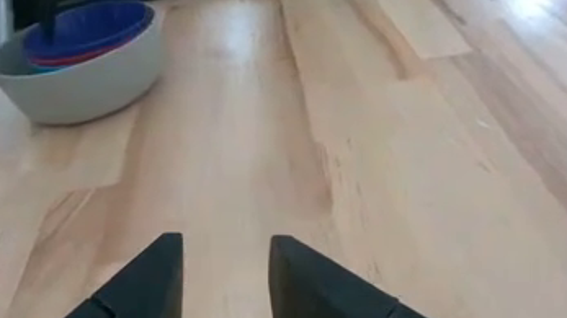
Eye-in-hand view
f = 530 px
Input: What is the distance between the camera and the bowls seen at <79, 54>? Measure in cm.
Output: I'd say 41.5cm.
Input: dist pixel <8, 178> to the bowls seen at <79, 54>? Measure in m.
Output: I get 0.116m.
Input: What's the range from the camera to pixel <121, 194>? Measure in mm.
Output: Roughly 347mm.
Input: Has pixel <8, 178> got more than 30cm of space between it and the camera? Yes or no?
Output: yes
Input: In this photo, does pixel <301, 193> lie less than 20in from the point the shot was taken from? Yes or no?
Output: yes
